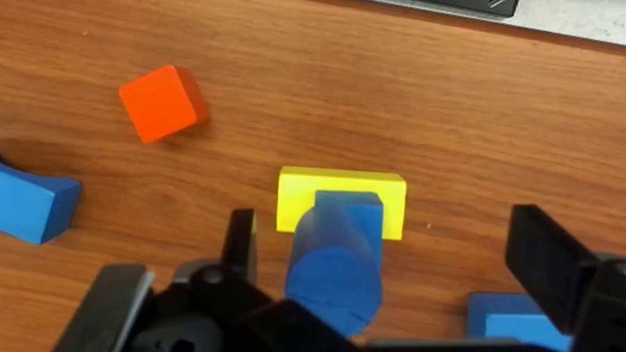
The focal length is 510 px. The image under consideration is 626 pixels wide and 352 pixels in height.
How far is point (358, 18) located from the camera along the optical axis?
10.16 inches

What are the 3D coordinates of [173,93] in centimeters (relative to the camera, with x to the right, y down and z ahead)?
(-6.5, -3.9, 23.6)

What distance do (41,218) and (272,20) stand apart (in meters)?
0.151

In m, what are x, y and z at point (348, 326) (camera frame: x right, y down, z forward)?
(0.011, 0.046, 0.154)

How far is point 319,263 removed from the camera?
15.1 cm

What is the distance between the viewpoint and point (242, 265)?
12.4cm

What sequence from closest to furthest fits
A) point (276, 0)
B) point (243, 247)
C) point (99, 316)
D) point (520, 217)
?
point (99, 316) < point (243, 247) < point (520, 217) < point (276, 0)

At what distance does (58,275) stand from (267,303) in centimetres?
22.9

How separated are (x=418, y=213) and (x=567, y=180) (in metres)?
0.078

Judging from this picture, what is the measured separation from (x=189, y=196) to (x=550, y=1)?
3.101 ft

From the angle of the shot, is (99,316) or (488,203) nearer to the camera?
(99,316)

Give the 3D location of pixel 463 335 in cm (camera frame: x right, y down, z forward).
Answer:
(8.2, 8.7, 28.1)

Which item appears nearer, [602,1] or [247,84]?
[247,84]

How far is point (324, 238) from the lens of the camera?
6.27 inches

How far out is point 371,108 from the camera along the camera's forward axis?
0.868 feet

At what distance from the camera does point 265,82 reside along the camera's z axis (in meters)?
0.265

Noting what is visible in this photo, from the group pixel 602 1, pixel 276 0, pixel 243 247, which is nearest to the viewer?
pixel 243 247

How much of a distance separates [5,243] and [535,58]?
11.91 inches

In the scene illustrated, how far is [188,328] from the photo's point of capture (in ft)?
0.364

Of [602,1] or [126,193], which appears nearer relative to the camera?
[126,193]

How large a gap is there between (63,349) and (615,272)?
11.7 cm

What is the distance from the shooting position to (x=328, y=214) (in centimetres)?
19.4

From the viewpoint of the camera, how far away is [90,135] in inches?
10.76
